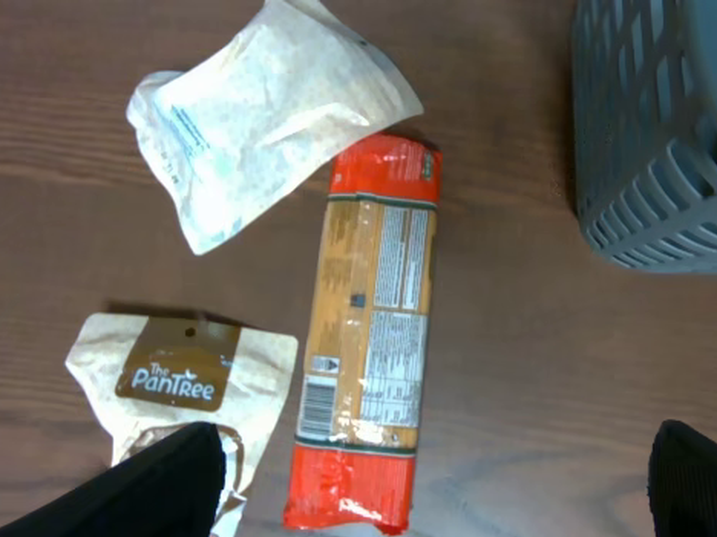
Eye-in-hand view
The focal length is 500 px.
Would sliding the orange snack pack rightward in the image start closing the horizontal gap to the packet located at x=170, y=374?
no
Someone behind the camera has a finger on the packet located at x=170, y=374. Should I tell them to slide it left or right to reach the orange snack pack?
right
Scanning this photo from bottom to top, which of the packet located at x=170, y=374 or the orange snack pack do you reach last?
the packet
